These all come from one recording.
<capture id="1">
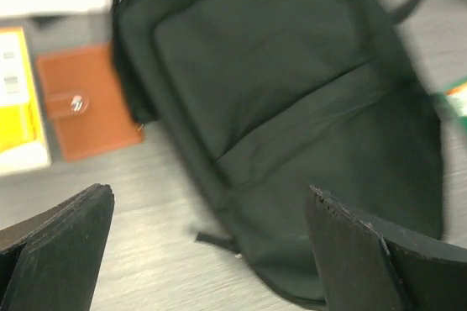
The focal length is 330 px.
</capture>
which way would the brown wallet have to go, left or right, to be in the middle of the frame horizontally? Right.
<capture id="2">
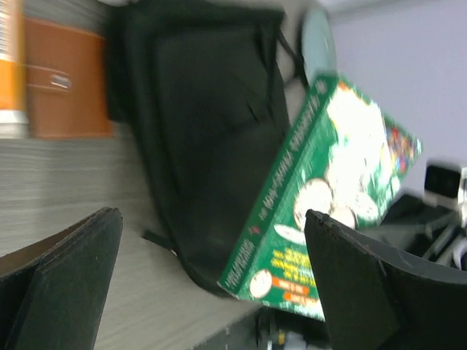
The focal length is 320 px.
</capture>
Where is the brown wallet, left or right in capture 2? Left.
